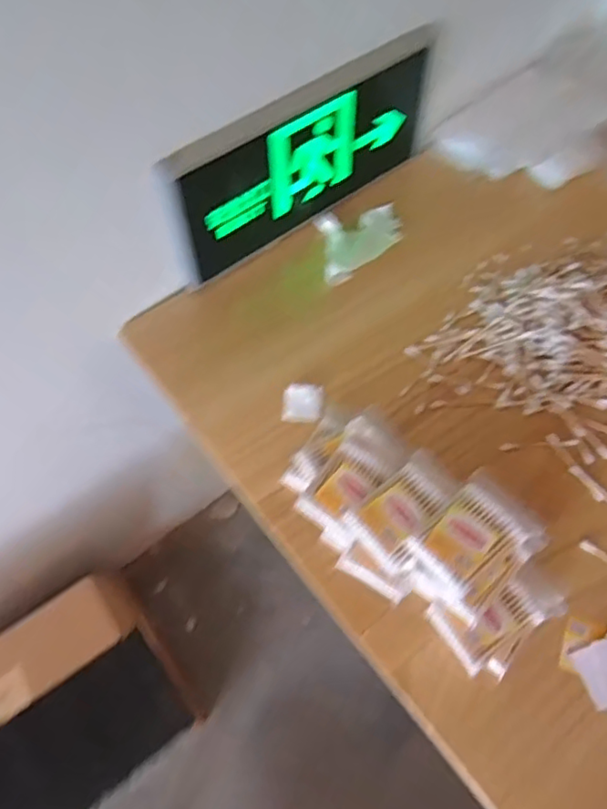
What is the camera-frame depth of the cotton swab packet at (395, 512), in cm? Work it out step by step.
Edge pixels: (444, 469), (366, 551)
Actual size across the line of sight ≈ 8.9 cm
Apparent size = √((444 - 366)² + (551 - 469)²) = 113 px
Focal length ≈ 610 px
Distance from the camera = focal length × actual size / apparent size = 610 × 8.9 / 113 = 48.0 cm
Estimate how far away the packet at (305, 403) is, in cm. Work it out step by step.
Edge pixels: (282, 403), (324, 403)
Actual size across the line of sight ≈ 4.1 cm
Apparent size = 324 - 282 = 42 px
Distance from the camera = focal length × actual size / apparent size = 610 × 4.1 / 42 = 59.5 cm
